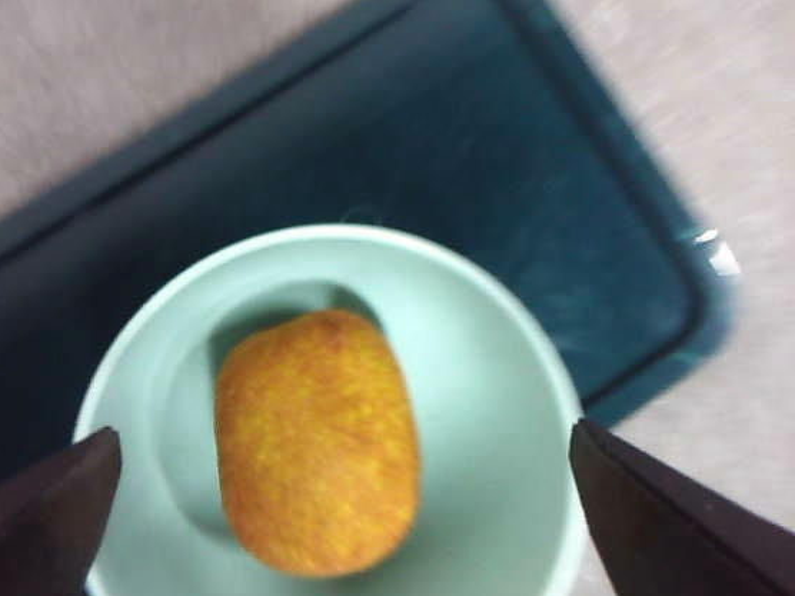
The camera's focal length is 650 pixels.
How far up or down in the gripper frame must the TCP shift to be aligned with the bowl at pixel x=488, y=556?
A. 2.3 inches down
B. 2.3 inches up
A

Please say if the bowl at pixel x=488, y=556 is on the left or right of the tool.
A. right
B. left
A

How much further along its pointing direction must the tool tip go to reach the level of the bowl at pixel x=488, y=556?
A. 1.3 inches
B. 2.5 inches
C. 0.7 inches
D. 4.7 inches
A

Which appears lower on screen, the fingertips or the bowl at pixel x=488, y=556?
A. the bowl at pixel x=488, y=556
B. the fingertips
A

